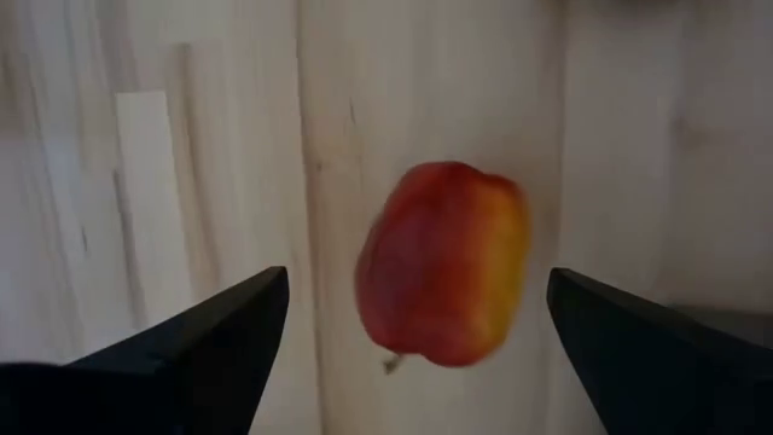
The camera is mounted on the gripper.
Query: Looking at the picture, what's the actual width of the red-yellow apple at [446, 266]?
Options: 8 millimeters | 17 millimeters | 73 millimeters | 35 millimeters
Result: 73 millimeters
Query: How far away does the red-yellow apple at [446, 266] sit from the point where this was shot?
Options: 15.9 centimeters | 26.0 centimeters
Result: 15.9 centimeters
